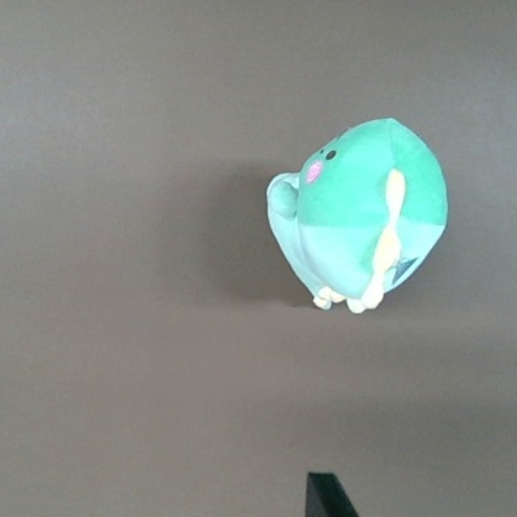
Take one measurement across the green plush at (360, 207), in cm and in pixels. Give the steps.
True size ≈ 11.0 cm
Endpoints: (322, 148), (406, 279)
Size in the image = √((406 − 322)² + (279 − 148)²) = 156 px
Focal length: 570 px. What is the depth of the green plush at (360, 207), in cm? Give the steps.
Distance = focal length × true size ÷ size in the image = 570 × 11.0 ÷ 156 = 40.2 cm
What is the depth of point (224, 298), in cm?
56.5
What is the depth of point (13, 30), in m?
0.540
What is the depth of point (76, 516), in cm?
59.9
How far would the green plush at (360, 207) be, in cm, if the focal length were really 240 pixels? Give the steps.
Distance = focal length × true size ÷ size in the image = 240 × 11.0 ÷ 156 = 16.9 cm
